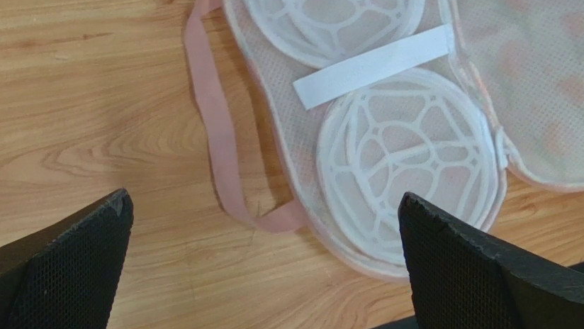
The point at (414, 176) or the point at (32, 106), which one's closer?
The point at (32, 106)

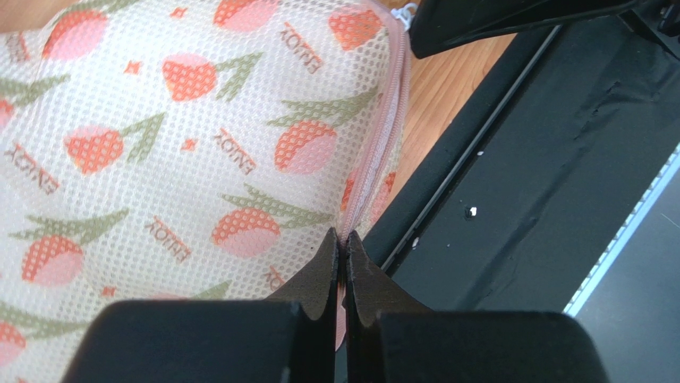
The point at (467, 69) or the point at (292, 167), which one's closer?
The point at (292, 167)

